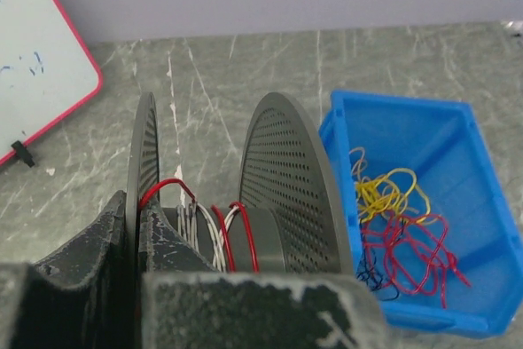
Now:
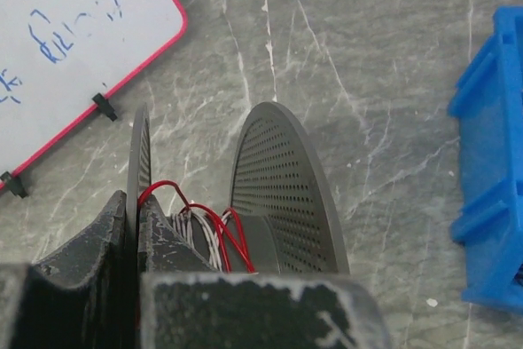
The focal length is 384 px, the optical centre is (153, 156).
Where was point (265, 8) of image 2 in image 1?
[169, 74]
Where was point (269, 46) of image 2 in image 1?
[172, 106]
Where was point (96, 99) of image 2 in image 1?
[14, 145]
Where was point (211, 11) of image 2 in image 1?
[123, 73]
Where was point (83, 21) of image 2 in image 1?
[6, 74]
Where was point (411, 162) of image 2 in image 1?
hidden
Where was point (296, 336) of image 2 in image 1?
on the gripper
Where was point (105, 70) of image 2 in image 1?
[24, 119]
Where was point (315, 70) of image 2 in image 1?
[210, 128]
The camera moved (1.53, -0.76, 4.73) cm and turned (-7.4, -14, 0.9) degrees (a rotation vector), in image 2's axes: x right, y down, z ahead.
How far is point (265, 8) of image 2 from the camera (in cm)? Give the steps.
Match in image 1: (169, 74)
Lens distortion: small
Corrected for the turn = (169, 74) rotated by (7.4, 14, -0.9) degrees = (267, 14)
Disparity in y = 14 - 8 = 6 px, too small to triangulate
Depth by eye ≈ 54.0 cm
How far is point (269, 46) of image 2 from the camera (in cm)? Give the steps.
Match in image 1: (172, 106)
Lens distortion: small
Corrected for the turn = (172, 106) rotated by (7.4, 14, -0.9) degrees = (270, 50)
Disparity in y = 50 - 46 = 4 px, too small to triangulate
Depth by eye ≈ 50.8 cm
